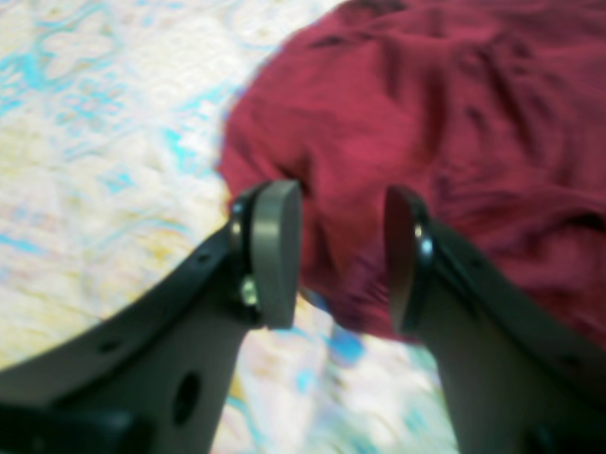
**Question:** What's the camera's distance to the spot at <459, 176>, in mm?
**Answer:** 203 millimetres or so.

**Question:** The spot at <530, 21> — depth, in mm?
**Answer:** Its depth is about 248 millimetres.

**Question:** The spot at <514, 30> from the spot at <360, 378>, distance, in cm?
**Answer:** roughly 27.4 centimetres

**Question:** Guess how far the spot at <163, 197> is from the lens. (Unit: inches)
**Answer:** The depth is 10.3 inches.

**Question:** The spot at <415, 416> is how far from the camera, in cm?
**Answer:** It's roughly 17.2 centimetres from the lens.

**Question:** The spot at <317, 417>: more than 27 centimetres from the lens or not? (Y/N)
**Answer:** N.

